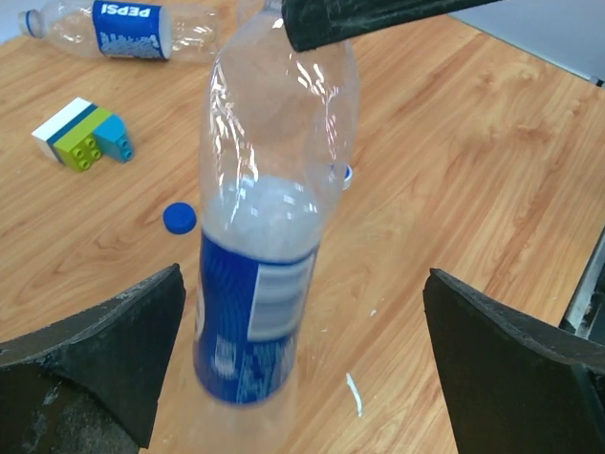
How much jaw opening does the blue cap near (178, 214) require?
1.1 in
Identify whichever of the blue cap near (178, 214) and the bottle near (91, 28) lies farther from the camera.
the bottle
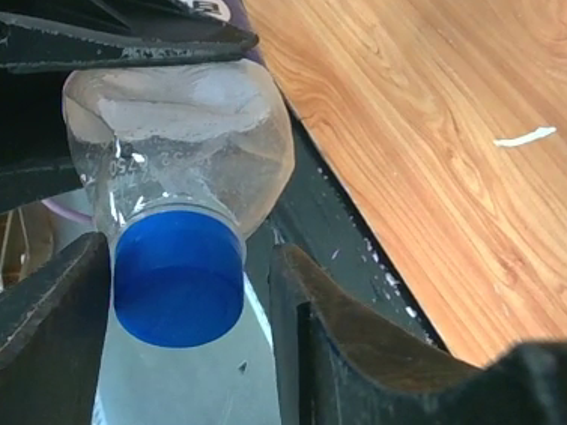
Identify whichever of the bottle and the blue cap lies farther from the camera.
the bottle
